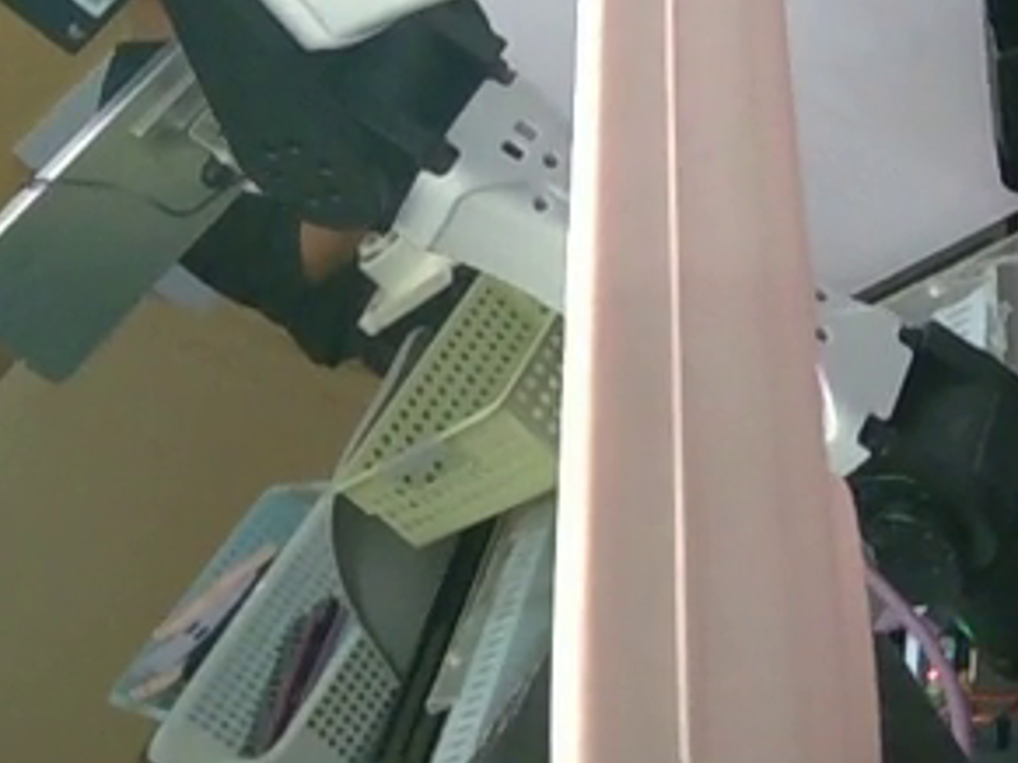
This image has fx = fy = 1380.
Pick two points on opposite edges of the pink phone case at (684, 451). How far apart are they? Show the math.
Actual span ≈ 1.5 cm
Endpoints: (561, 451), (823, 451)
Apparent span = 823 − 561 = 262 px
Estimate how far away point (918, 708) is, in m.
0.078
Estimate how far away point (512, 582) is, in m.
0.962
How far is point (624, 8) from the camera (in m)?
0.100
